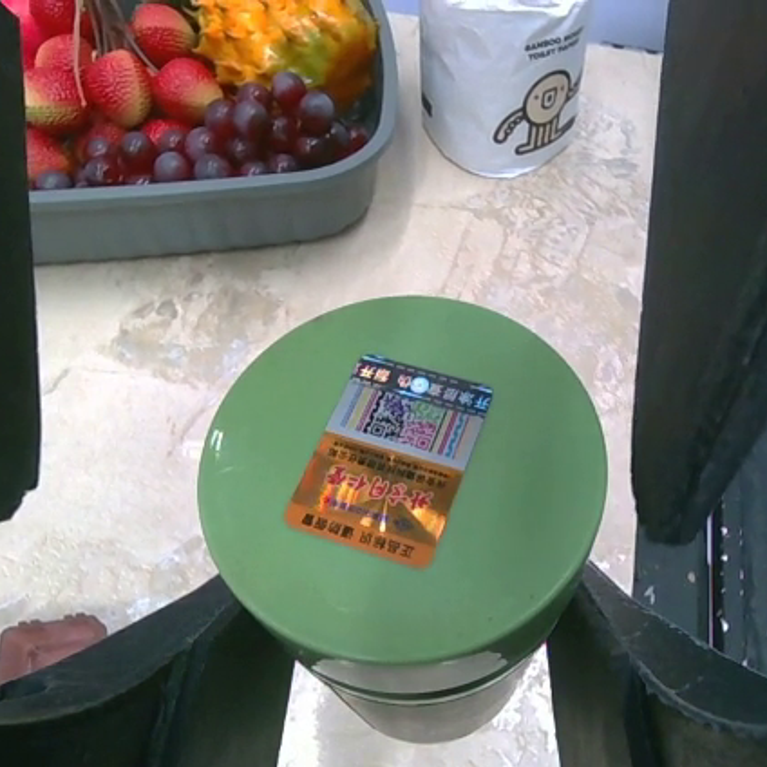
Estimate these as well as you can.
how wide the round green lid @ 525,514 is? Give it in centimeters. approx. 5.0 centimeters
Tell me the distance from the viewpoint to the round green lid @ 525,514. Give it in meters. approx. 0.083 meters
